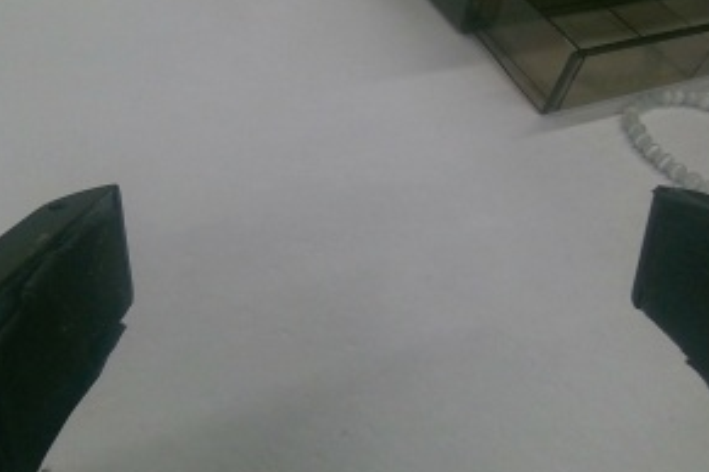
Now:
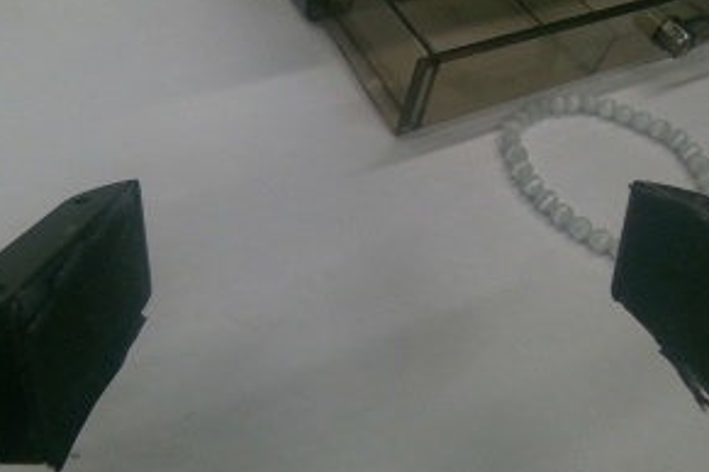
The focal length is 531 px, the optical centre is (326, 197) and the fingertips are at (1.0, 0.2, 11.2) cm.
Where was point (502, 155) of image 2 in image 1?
[625, 131]
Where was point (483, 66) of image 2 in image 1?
[606, 67]
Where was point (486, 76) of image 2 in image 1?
[607, 75]
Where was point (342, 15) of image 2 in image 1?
[488, 29]
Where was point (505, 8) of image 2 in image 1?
[614, 27]
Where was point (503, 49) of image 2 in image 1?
[626, 51]
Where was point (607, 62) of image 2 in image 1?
[703, 69]
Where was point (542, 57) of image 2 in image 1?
[649, 63]
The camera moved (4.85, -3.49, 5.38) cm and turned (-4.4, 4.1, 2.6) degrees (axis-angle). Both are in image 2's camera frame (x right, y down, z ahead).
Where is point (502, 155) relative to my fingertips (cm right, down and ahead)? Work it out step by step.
Match in image 1: (625, 131)
Lens distortion: small
With the camera's turn undone = (625, 131) rotated by (4.4, -4.1, -2.6) degrees = (576, 80)
Parallax in y = 80 - 155 = -75 px
Pixels from centre = 80 - 197 = -117 px
Depth = (focal length · move down - pixels from centre · move ahead) / parallax = (531 · (-3.49) - (-117) · 5.38) / (-75) = (-1853.19 - (-629.46)) / (-75) = -1223.73 / (-75) = 16.3 cm
Right of the camera = (x - centre x) · depth / focal length = (502 - 326) · 16.3 / 531 = 5.4 cm
Down from the camera = (y - centre y) · depth / focal length = (155 - 197) · 16.3 / 531 = -1.3 cm
Offset = (right, down, depth) - fingertips = (5.4, -1.3, 16.3) - (1.0, 0.2, 11.2) = (4.4, -1.5, 5.1) cm
Would the fingertips close on that exact spot? no
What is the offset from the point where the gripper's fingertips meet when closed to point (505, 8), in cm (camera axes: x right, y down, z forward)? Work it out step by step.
Match in image 1: (614, 27)
Lens distortion: small
With the camera's turn undone = (614, 27) rotated by (4.4, -4.1, -2.6) degrees = (565, -24)
Parallax in x = 565 - 505 = 60 px
Pixels from centre = 565 - 326 = 239 px
Depth = (focal length · move right - pixels from centre · move ahead) / parallax = (531 · 4.85 - 239 · 5.38) / 60 = (2575.35 - 1285.82) / 60 = 1289.53 / 60 = 21.5 cm
Right of the camera = (x - centre x) · depth / focal length = (505 - 326) · 21.5 / 531 = 7.2 cm
Down from the camera = (y - centre y) · depth / focal length = (8 - 197) · 21.5 / 531 = -7.7 cm
Offset = (right, down, depth) - fingertips = (7.2, -7.7, 21.5) - (1.0, 0.2, 11.2) = (6.2, -7.9, 10.3) cm
Would the fingertips close on that exact spot? no
